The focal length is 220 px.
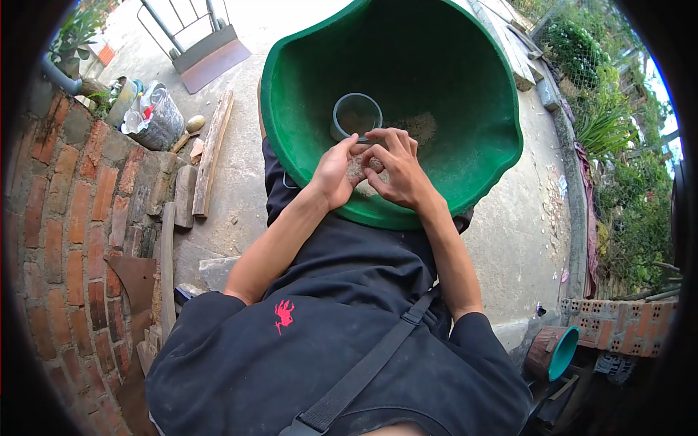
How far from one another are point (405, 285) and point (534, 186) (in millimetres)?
1316

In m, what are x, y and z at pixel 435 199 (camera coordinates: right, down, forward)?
(0.144, -0.029, 0.341)

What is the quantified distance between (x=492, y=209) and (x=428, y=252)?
2.777 ft

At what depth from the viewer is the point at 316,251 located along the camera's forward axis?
1.128ft

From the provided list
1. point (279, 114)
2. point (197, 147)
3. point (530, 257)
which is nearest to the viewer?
point (279, 114)

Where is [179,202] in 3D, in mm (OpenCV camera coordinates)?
(-711, -63, 753)

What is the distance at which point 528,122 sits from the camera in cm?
112.3

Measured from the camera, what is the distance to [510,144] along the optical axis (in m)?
0.33

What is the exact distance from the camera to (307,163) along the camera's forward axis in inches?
15.05

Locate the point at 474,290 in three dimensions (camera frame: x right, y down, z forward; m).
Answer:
(0.231, 0.134, 0.344)

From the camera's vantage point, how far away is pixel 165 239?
2.286ft

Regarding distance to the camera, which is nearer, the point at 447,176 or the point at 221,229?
the point at 447,176

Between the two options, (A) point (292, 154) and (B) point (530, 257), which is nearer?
(A) point (292, 154)

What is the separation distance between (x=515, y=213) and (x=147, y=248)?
1856 millimetres

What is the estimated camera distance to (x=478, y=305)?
1.121ft

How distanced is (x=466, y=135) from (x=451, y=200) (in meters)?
0.17

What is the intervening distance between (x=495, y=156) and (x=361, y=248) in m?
0.32

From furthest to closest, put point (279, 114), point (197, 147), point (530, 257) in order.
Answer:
point (530, 257)
point (197, 147)
point (279, 114)

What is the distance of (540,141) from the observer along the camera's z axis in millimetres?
1115

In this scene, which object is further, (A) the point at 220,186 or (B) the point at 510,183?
(B) the point at 510,183

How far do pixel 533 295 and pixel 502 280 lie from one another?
1.035 ft

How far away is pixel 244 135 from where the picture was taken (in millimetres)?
910

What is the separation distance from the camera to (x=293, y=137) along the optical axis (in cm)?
38.0
